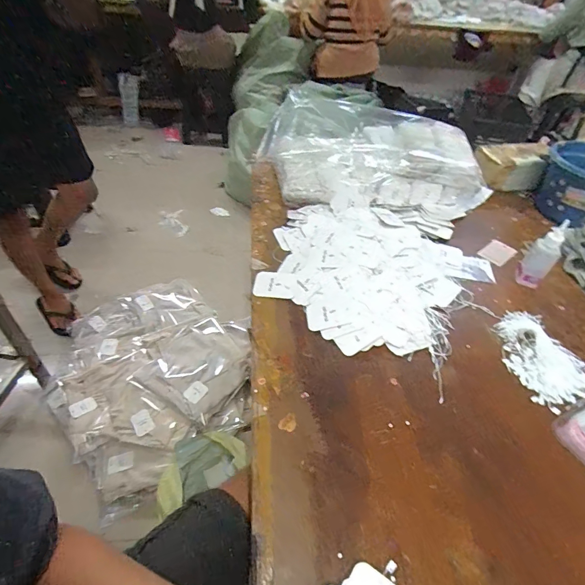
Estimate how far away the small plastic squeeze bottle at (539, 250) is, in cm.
66.5
